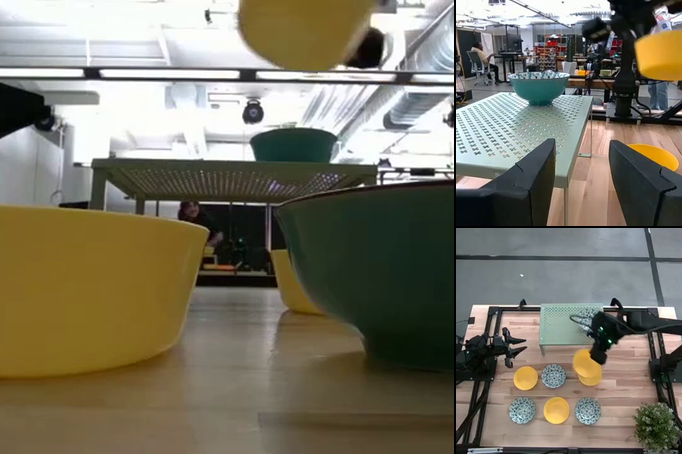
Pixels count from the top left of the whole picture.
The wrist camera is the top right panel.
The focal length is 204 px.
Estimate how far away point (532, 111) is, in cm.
35.9
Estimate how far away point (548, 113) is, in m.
0.348
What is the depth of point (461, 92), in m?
3.585
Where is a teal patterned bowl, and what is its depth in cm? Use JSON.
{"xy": [539, 87], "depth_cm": 37.0}
